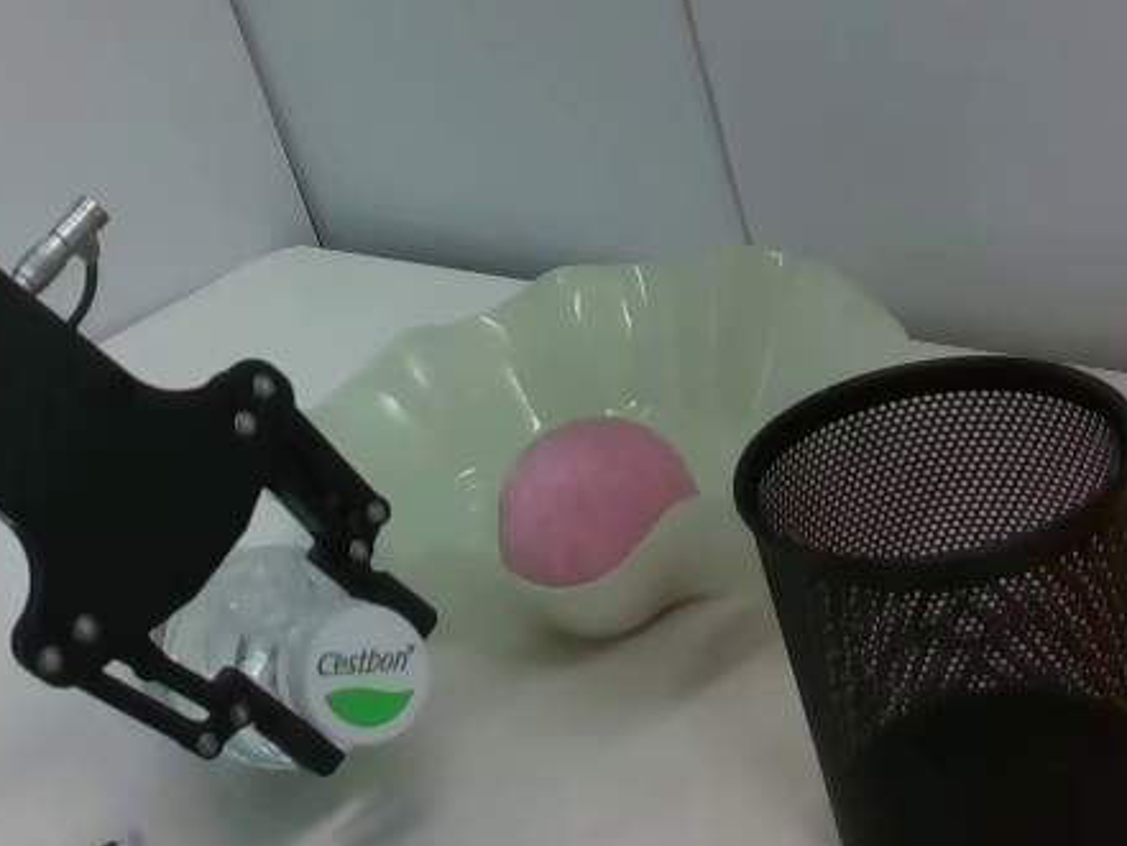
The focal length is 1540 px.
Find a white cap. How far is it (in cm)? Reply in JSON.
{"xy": [359, 676], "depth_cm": 39.3}
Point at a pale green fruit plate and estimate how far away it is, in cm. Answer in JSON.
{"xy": [716, 356], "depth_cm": 59.0}
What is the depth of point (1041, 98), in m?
0.515
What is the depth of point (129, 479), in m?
0.354
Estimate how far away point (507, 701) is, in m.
0.479
